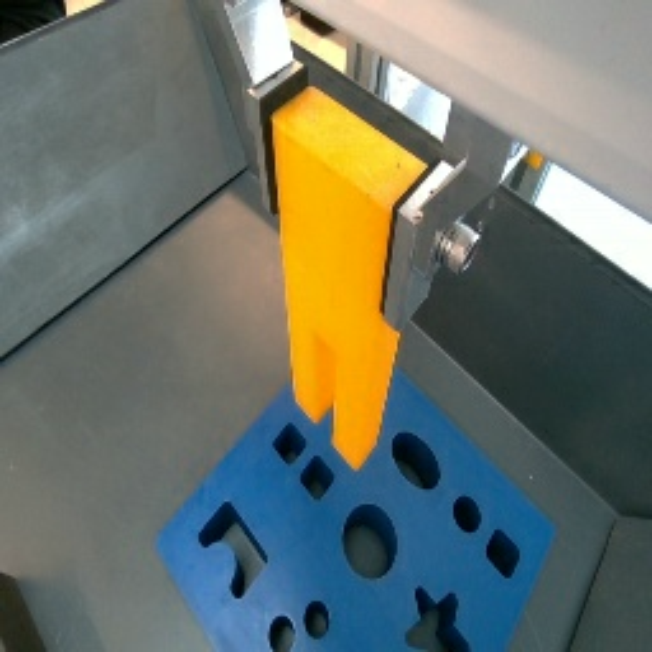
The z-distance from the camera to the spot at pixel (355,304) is 15 cm.
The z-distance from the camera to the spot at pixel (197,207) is 54 cm.
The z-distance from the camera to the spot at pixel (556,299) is 34 cm.
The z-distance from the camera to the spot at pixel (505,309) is 38 cm.
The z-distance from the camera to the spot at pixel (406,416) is 36 cm.
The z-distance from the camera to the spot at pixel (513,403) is 41 cm.
